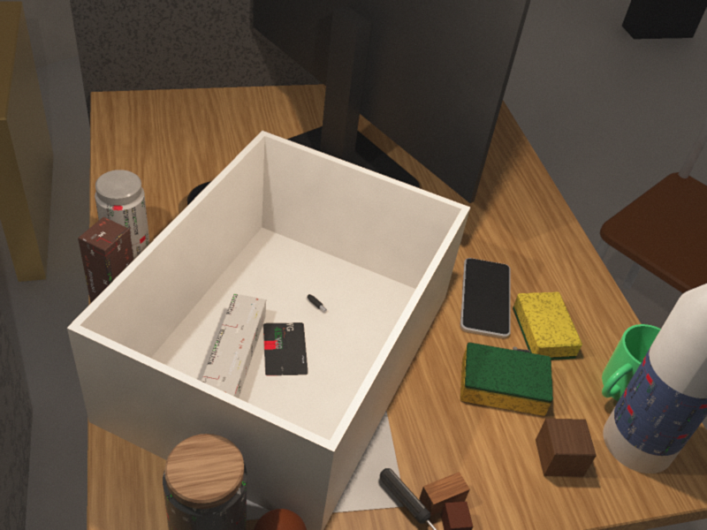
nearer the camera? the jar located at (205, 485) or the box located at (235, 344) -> the jar
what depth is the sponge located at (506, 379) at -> around 0.976 m
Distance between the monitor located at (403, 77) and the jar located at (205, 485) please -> around 0.611 m
